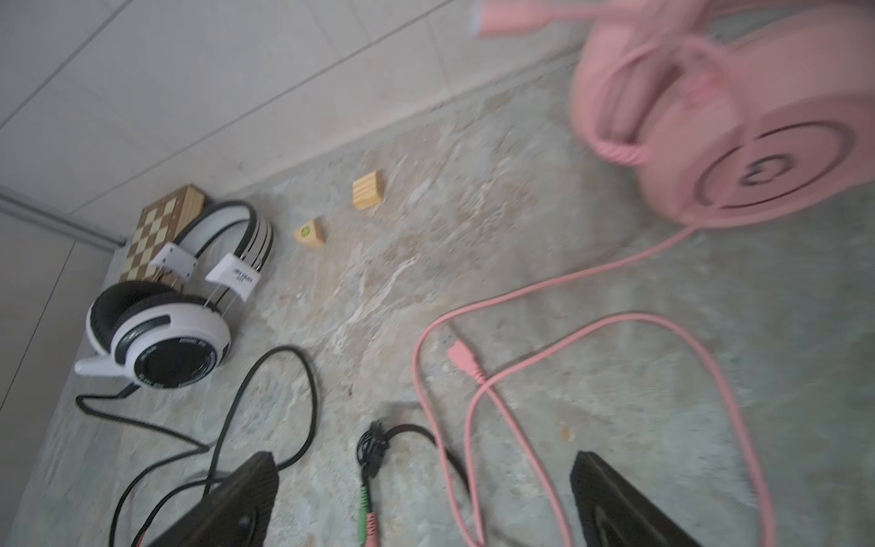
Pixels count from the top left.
[request] Would you agree or disagree that, from the camera's view, the ear cup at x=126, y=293 is not on the gripper's left?
[reply] disagree
[request] In the camera's view, which way, left or right, should the ear cup be pushed to move it toward the gripper?
[reply] right
[request] Does `assert z(the pink headphones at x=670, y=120) >= z(the ear cup)` pass, with z the distance along the camera's optical axis?
[reply] no
[request] If the camera's far clipping plane were pulled steadily inward, which of the pink headphones or the ear cup would get clipped first?
[reply] the ear cup
[request] Trimming the picture strip by strip from its bottom, does the pink headphones survive longer than the ear cup?
[reply] yes
